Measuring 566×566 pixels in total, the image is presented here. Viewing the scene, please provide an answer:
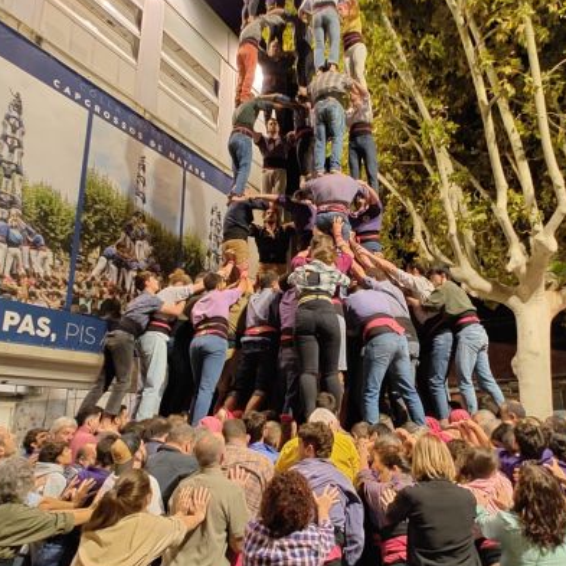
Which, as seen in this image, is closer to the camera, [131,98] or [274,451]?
[274,451]

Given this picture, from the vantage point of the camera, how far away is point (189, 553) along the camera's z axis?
102 inches

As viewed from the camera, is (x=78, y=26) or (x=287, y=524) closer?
(x=287, y=524)

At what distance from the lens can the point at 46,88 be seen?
1030 cm

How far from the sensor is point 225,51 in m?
16.9

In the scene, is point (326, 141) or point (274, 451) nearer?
point (274, 451)

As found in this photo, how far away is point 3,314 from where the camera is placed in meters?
8.89

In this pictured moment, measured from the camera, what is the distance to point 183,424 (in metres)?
3.62

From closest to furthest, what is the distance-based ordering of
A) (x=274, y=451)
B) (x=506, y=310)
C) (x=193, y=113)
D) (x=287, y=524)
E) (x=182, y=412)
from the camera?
(x=287, y=524), (x=274, y=451), (x=182, y=412), (x=193, y=113), (x=506, y=310)

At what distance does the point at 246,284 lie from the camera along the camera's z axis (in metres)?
7.16

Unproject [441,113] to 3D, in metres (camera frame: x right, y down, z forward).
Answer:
(3.73, -4.00, 11.88)

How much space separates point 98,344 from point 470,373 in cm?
739

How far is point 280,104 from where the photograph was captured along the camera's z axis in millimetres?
9250

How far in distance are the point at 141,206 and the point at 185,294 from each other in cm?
626

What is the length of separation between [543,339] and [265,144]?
6137 millimetres

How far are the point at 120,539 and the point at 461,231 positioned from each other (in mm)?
9643

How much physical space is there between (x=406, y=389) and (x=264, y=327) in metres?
1.94

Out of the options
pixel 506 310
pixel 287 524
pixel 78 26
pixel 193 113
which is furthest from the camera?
pixel 506 310

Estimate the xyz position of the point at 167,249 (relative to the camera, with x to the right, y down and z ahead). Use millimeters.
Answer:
(-2857, -844, 13328)

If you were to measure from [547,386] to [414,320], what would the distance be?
11.4 feet

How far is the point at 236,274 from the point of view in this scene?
7.45 m

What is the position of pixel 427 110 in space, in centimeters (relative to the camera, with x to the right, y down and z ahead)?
(316, -377, 1106)

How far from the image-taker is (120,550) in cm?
237
